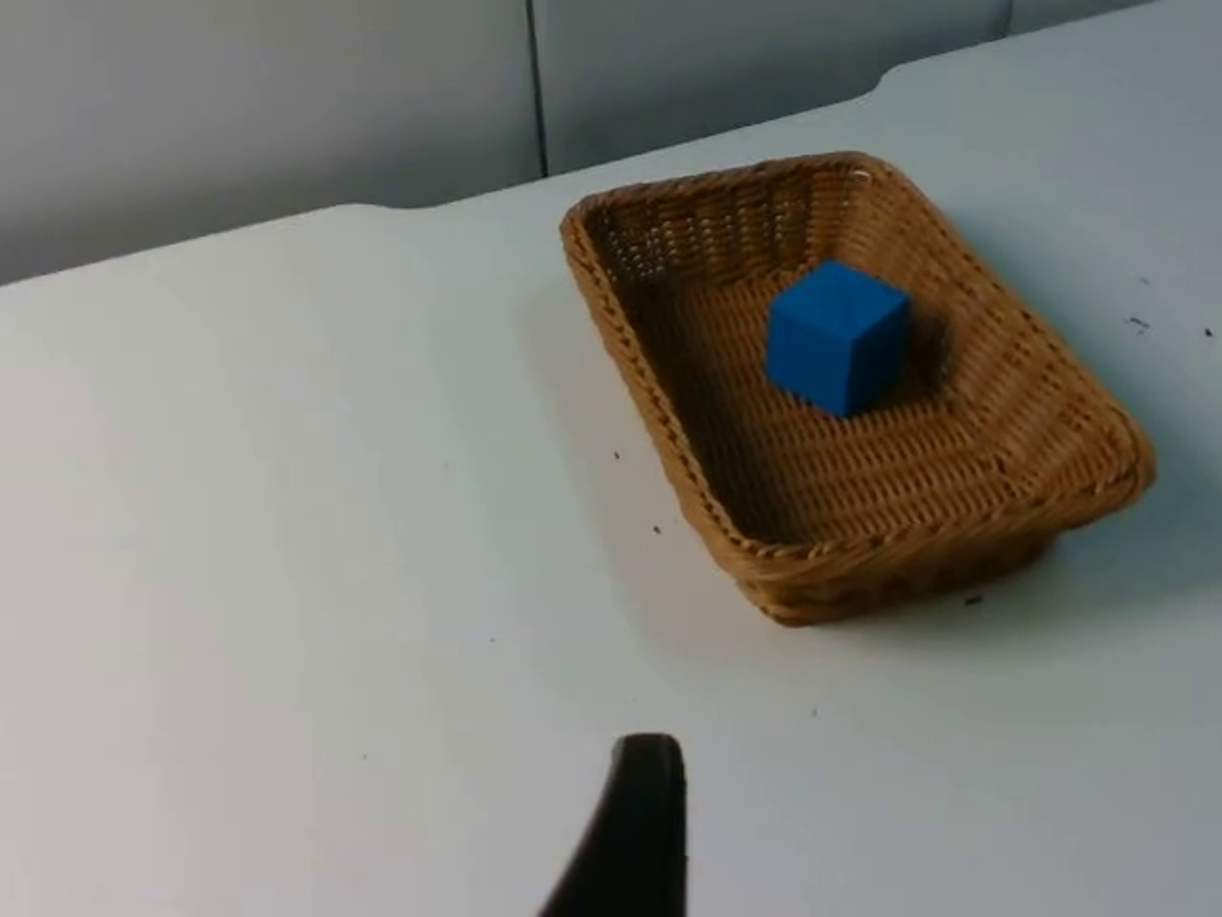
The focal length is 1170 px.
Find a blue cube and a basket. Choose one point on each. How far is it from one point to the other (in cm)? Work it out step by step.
Blue cube: pixel (837, 325), depth: about 55.1 cm
Basket: pixel (995, 449), depth: about 55.7 cm
Offset across the image: about 9.6 cm
Depth offset = 55.7 - 55.1 = 0.6 cm
Distance = sqrt(offset across the image^2 + depth offset^2) = sqrt(9.6^2 + 0.6^2) = 9.6 cm
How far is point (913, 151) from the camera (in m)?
0.797
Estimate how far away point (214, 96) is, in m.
0.725
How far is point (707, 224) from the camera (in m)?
0.654
